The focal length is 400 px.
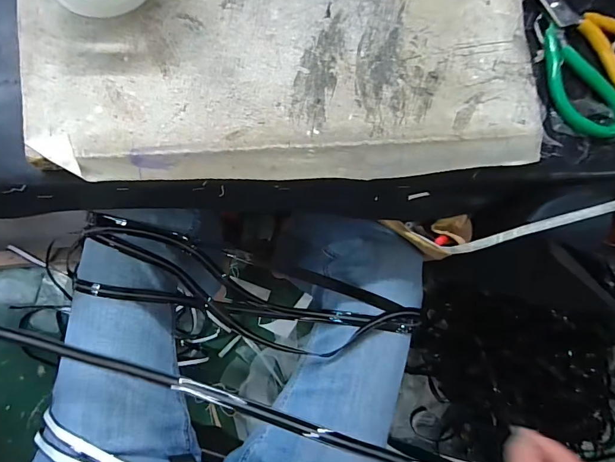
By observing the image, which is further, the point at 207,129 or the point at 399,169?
the point at 399,169

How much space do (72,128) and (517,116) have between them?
34.6cm

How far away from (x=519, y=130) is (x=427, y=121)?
75mm

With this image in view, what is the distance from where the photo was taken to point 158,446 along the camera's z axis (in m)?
0.389

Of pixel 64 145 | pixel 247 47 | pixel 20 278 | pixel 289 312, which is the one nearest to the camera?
pixel 64 145

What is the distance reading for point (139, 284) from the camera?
16.00 inches

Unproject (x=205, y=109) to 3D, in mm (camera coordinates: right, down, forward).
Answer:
(-79, -92, 303)

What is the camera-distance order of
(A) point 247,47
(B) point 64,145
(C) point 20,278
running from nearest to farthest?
(B) point 64,145
(A) point 247,47
(C) point 20,278

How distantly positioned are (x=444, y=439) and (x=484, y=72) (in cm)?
93.1

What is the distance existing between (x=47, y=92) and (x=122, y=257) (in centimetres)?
17.5

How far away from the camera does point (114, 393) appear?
377 millimetres

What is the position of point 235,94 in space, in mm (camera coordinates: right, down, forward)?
(-57, -104, 309)

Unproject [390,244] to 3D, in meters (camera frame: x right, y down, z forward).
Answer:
(0.091, 0.017, 0.466)

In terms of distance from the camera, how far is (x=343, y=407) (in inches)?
16.01

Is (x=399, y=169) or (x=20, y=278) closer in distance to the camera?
(x=399, y=169)

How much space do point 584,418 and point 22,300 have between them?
1.351m

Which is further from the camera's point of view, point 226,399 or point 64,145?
point 226,399

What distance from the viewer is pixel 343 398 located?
409 mm

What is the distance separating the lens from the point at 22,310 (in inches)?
34.60

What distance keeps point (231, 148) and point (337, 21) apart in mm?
136

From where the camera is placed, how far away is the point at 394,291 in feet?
1.434

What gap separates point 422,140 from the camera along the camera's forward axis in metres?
0.329

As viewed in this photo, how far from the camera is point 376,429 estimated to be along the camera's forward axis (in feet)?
1.332
